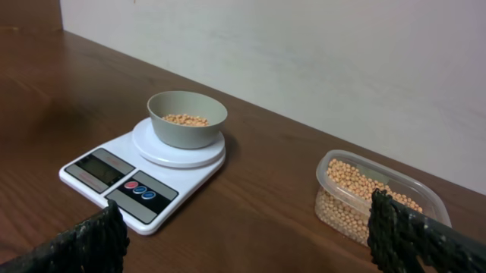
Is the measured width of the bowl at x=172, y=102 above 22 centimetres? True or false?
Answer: false
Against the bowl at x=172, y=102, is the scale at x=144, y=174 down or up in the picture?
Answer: down
